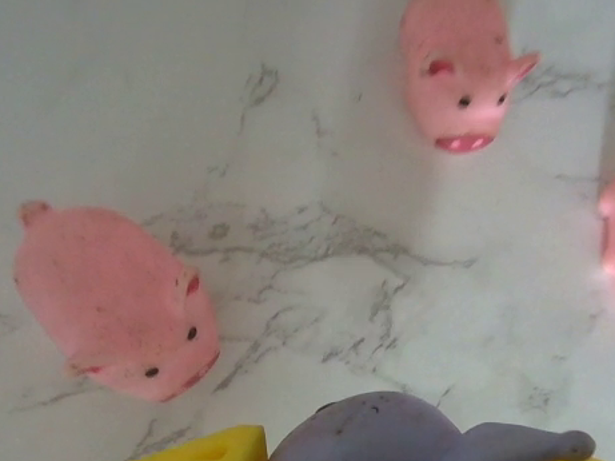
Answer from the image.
<question>Please check if the pink toy at (x=126, y=312)'s width goes beyond 0.05 m.
A: Yes B: No</question>
<answer>B: No</answer>
<question>Estimate the actual length of the pink toy at (x=126, y=312).
A: 0.090 m B: 0.046 m</question>
<answer>B: 0.046 m</answer>
<question>From the camera, how far is the pink toy at (x=126, y=312)?
A: 0.035 m B: 0.106 m C: 0.061 m</question>
<answer>B: 0.106 m</answer>
